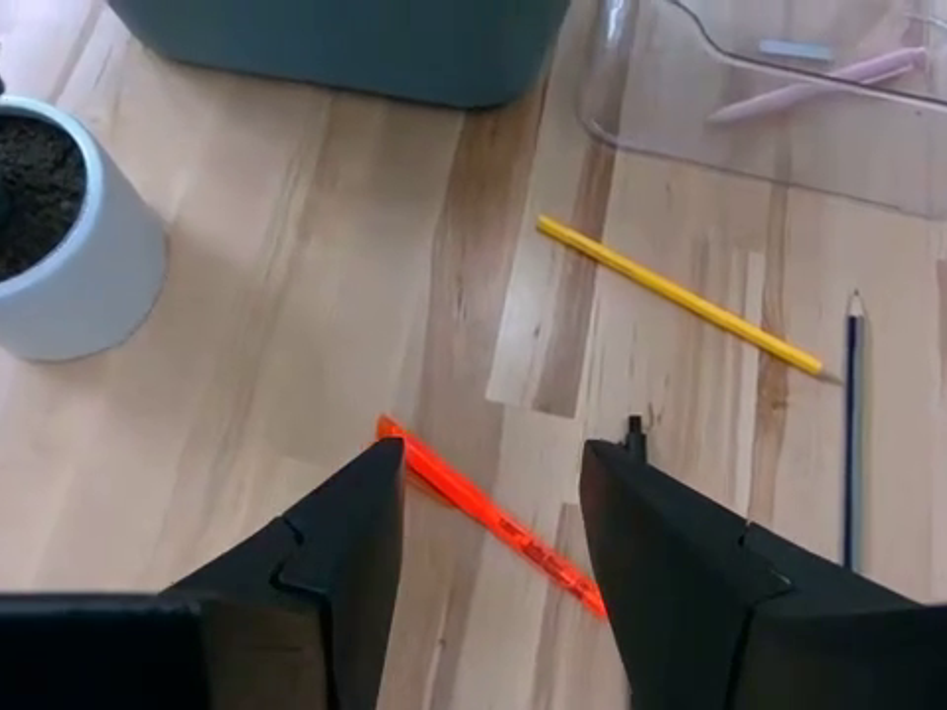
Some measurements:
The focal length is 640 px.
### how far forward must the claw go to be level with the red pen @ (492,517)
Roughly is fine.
15 cm

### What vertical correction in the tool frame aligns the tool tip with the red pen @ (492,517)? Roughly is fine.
down: 11 cm

